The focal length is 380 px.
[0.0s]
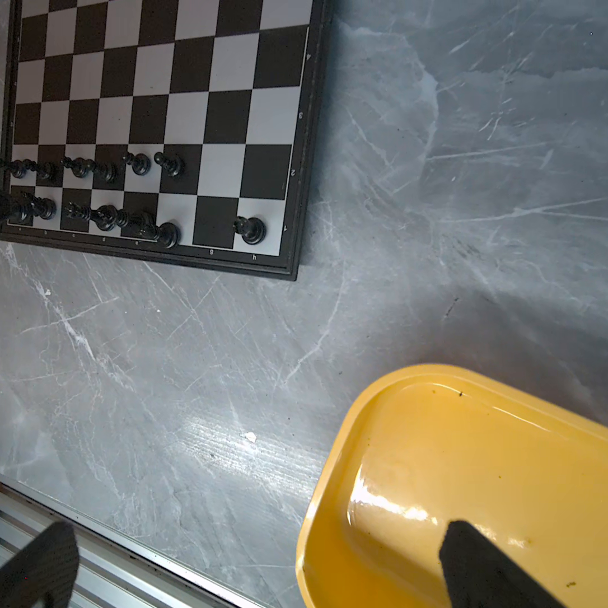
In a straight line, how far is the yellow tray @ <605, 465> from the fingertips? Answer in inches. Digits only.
9.1
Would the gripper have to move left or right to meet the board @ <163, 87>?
left
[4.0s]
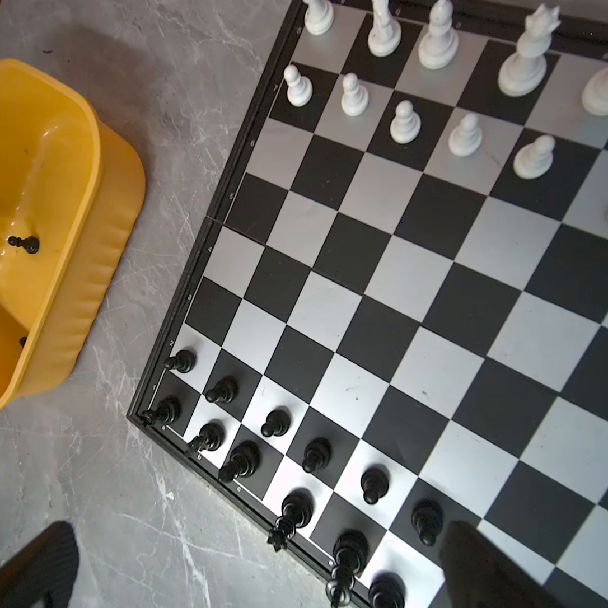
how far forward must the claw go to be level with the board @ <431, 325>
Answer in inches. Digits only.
5.0
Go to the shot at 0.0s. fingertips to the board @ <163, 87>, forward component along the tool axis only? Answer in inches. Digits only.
11.1
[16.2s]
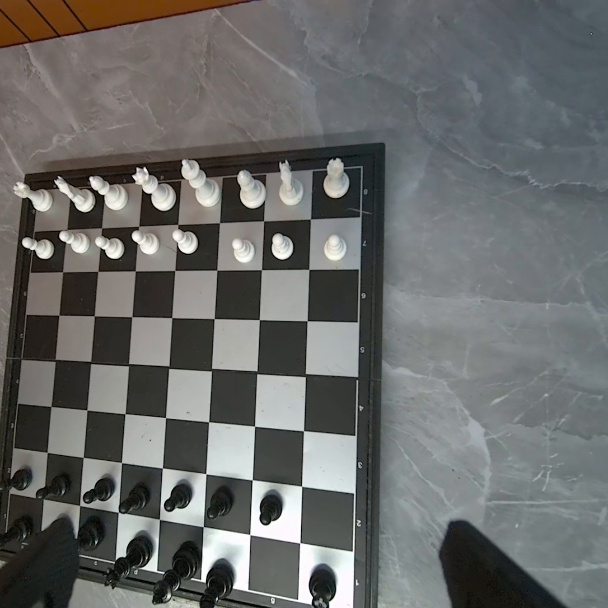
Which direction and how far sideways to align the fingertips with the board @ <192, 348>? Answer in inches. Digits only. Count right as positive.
-1.9
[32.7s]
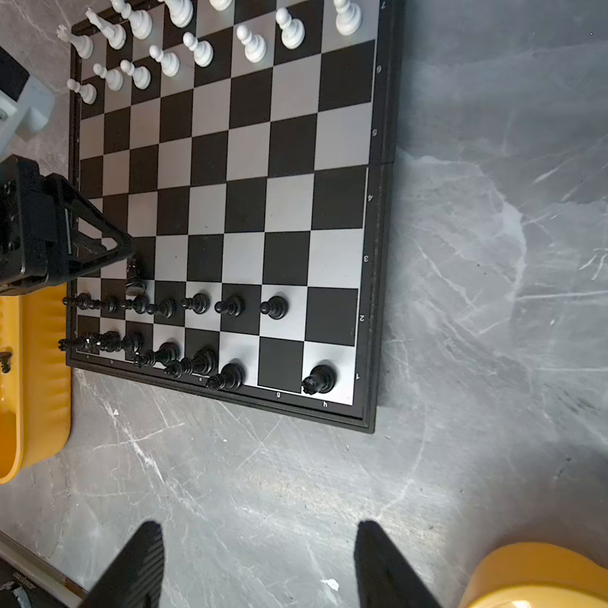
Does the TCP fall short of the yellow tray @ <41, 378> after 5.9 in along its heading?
yes
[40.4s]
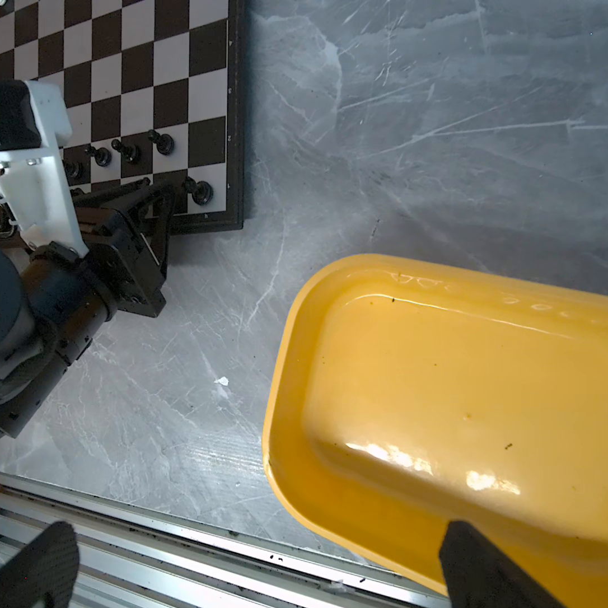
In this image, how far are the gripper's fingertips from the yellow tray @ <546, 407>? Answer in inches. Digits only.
9.3
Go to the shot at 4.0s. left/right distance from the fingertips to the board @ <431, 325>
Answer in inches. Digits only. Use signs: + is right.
+3.9
